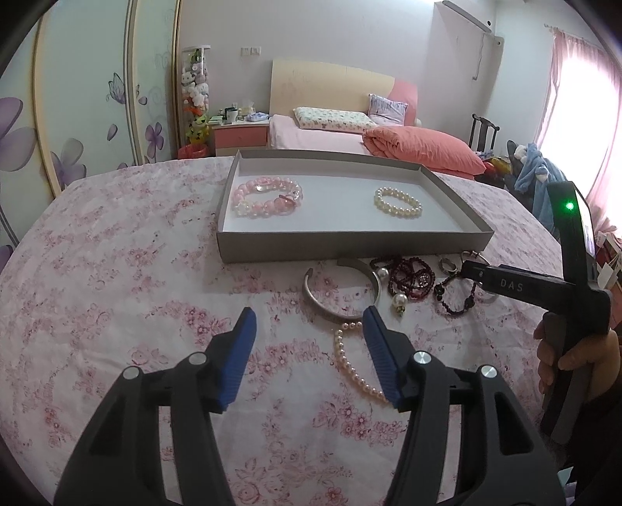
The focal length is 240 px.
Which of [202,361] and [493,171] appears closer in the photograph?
[202,361]

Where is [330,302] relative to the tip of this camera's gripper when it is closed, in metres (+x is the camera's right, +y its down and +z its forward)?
(0.016, 0.004, 0.057)

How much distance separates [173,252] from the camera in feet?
0.678

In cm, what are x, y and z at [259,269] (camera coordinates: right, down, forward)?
(-4.5, 1.4, 20.5)

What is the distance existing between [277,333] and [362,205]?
0.207 metres

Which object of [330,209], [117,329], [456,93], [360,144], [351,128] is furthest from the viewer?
[456,93]

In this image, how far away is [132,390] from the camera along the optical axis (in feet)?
0.169

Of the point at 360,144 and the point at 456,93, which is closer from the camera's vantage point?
the point at 360,144

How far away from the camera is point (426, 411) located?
0.162 feet

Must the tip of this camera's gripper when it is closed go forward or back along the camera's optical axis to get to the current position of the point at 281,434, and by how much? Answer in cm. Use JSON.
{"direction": "back", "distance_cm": 2.1}

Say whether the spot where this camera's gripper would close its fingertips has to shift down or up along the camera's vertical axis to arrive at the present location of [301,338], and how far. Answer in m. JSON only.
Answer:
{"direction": "down", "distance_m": 0.025}

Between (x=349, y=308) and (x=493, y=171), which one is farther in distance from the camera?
(x=493, y=171)

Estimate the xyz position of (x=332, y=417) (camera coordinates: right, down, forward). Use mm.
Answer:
(14, 100, 121)

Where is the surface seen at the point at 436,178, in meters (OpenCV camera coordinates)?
(0.217, -0.129, 0.354)

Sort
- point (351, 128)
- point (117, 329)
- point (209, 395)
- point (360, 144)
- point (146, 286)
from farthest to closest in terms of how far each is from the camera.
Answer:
point (351, 128) → point (360, 144) → point (146, 286) → point (117, 329) → point (209, 395)

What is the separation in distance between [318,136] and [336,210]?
1.435 meters

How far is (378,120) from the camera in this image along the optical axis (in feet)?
6.059

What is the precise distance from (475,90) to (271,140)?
8.755 feet

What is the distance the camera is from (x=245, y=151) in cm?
32.8

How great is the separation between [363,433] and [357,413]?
0.047ft

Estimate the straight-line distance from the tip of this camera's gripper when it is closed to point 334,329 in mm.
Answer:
48

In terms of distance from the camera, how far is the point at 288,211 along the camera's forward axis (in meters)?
0.272

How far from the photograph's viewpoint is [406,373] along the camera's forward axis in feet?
0.228

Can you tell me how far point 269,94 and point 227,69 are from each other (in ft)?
1.549

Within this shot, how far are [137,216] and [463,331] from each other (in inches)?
14.92

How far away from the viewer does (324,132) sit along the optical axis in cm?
159.2

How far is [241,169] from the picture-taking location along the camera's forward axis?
1.086 feet
